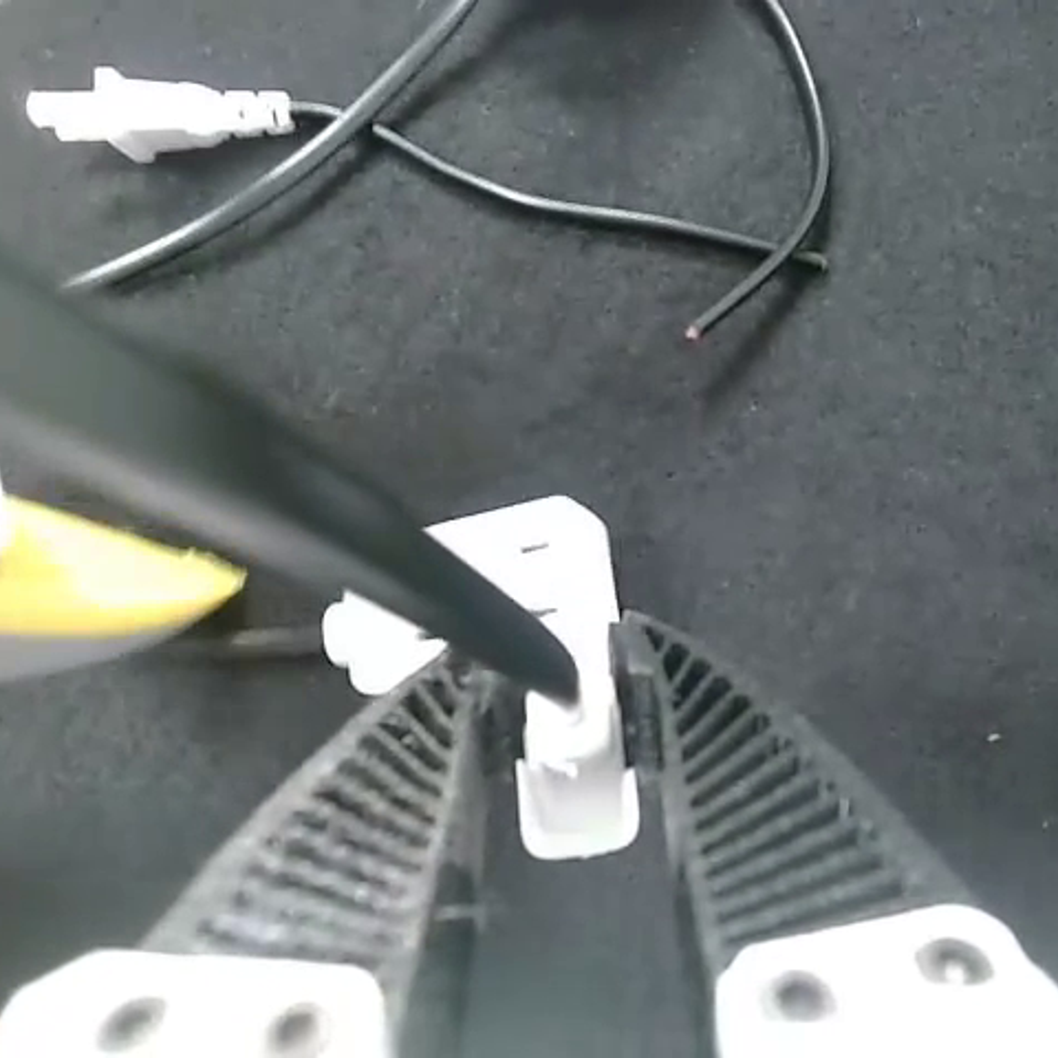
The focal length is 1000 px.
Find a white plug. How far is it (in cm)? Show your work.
Position in the image: (148, 120)
Opposite edges: (153, 159), (164, 83)
Size in the image = √((164 - 153)² + (159 - 83)²) = 77 px
Actual size ≈ 1.8 cm
Distance = focal length × actual size / size in the image = 1000 × 1.8 / 77 = 23.4 cm
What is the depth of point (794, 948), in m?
0.08
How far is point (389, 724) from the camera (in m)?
0.11
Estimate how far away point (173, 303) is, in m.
0.22
